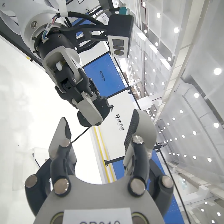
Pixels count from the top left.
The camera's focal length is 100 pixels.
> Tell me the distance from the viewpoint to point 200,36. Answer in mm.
Approximately 2271 mm.
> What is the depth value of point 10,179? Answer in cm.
Approximately 21.0 cm.
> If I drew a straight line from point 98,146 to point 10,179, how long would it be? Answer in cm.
Approximately 127.3 cm.
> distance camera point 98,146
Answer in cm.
Approximately 144.3 cm.
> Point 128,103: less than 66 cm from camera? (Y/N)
N.
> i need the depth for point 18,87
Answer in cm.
Approximately 29.6 cm.
